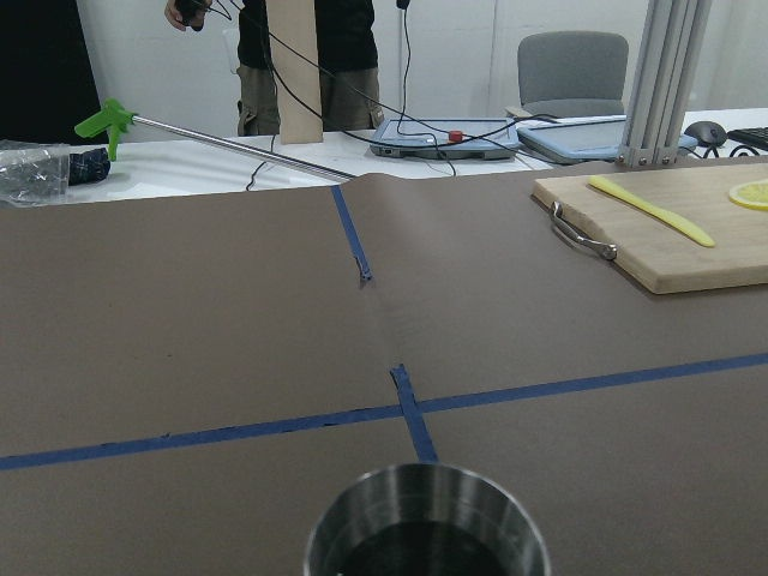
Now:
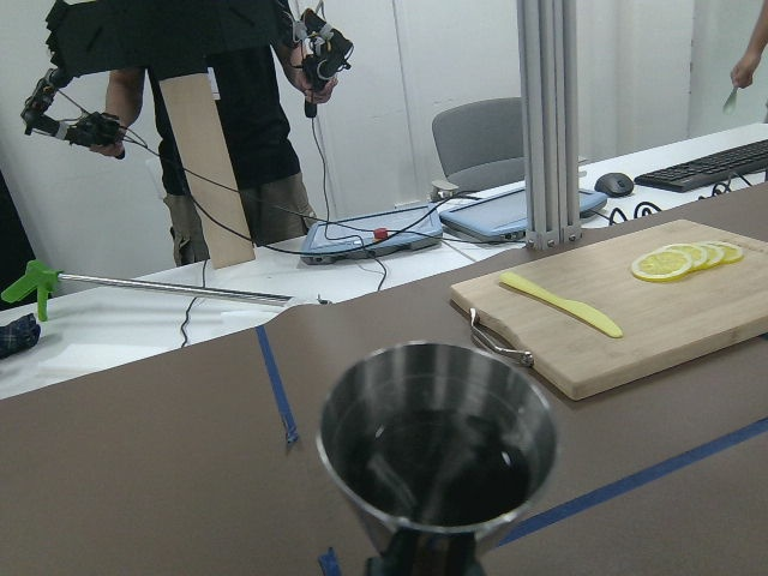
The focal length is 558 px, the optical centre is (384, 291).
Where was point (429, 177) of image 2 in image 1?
[503, 102]
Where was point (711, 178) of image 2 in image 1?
out of view
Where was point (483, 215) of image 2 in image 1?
[562, 138]
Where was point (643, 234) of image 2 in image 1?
[742, 168]
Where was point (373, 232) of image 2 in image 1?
[448, 133]
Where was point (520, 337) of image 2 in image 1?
[605, 231]
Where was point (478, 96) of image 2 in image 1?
[571, 27]
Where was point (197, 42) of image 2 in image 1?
out of view
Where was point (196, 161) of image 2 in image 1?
[283, 27]
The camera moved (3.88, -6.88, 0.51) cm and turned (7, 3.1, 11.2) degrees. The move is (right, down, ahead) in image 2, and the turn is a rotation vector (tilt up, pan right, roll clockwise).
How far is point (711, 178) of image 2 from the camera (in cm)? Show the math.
Same point in image 1: out of view, so can't triangulate
Depth ≈ 121.5 cm
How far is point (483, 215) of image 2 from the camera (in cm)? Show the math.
Same point in image 1: (562, 138)
Lens distortion: small
Corrected for the turn = (562, 138) rotated by (-7, -3.1, -11.2) degrees = (500, 183)
Parallax in y = 183 - 215 = -32 px
Pixels from centre = 183 - 291 = -108 px
Depth = (focal length * move down - pixels from centre * move ahead) / parallax = (558 * (-6.88) - (-108) * 0.51) / (-32) = (-3839.04 - (-55.08)) / (-32) = -3783.96 / (-32) = 118.2 cm
